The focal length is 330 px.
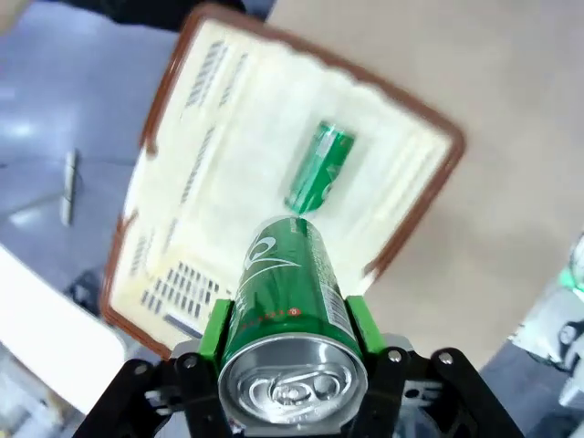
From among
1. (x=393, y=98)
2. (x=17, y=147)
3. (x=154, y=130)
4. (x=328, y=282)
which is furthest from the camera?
(x=17, y=147)

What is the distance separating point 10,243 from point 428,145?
2864mm

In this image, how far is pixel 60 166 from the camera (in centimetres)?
159.2

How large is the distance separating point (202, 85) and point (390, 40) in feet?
0.837

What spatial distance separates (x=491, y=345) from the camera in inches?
19.60

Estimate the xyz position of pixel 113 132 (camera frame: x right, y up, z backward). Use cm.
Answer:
(-89.1, 46.4, -146.1)

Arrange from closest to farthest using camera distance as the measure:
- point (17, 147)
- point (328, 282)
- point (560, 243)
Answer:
1. point (328, 282)
2. point (560, 243)
3. point (17, 147)

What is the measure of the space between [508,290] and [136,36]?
1689 millimetres

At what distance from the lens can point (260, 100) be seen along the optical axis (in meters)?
0.442

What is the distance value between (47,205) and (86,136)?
1.999 feet

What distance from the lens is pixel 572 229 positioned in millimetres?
401

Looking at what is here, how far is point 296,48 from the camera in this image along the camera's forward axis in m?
0.229

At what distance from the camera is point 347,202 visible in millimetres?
464

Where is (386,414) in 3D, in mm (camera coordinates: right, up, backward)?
(26, -51, -76)

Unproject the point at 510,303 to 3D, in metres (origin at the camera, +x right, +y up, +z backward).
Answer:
(0.374, -0.133, -0.465)

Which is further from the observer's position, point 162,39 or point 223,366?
point 162,39

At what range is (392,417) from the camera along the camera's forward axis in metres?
0.075

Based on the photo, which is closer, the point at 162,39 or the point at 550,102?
the point at 550,102

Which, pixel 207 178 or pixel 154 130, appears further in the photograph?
pixel 207 178

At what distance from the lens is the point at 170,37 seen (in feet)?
4.102

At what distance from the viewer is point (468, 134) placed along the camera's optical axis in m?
0.400

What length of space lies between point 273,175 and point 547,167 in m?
0.418
